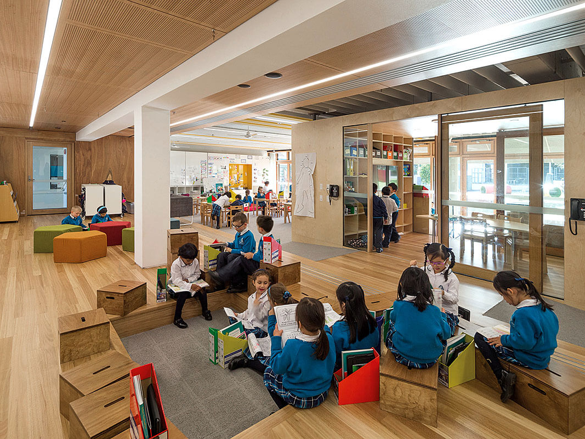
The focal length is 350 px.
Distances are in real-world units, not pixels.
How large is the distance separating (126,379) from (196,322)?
1.64 meters

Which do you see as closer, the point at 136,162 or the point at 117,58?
the point at 117,58

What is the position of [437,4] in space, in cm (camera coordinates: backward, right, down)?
(-227, 96, -142)

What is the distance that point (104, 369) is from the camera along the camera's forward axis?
245cm

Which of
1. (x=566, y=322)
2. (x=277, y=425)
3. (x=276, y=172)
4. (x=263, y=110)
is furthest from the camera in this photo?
(x=276, y=172)

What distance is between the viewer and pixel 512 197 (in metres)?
4.67

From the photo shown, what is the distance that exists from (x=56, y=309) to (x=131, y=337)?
40.1 inches

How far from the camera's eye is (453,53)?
351 cm

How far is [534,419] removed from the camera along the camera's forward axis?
2127 millimetres

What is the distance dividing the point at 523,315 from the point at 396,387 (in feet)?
3.08

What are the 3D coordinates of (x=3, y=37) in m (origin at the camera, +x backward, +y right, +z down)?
(-3.53, -2.89, -1.82)

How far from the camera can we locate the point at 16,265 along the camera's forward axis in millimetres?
5614

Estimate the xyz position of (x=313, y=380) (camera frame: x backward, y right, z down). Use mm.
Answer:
(-2185, 136, 1013)

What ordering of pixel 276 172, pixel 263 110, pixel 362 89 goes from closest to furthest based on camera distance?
pixel 362 89 < pixel 263 110 < pixel 276 172

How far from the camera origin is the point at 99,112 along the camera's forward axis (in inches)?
302

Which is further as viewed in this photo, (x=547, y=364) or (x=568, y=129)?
(x=568, y=129)

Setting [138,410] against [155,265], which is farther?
[155,265]

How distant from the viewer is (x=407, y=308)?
2.25 metres

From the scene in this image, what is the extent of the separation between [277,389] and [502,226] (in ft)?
13.5

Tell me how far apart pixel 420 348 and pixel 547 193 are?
3374 mm

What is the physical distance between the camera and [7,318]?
366cm

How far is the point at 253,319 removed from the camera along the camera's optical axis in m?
3.37

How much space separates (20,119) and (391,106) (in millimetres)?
9201
